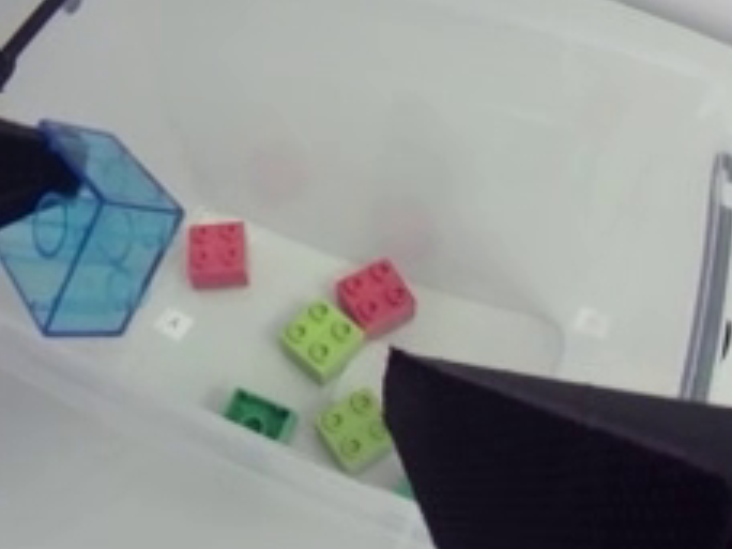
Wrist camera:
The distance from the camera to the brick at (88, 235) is 0.131 m.
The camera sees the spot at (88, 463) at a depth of 0.358 m.
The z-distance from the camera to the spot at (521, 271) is 0.368 m.
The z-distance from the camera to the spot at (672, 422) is 0.066 m.
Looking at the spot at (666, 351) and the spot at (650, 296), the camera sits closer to the spot at (666, 351).
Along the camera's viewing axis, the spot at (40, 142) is 0.126 m out.
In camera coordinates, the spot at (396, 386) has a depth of 0.114 m.
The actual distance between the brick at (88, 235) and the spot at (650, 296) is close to 0.243 m.
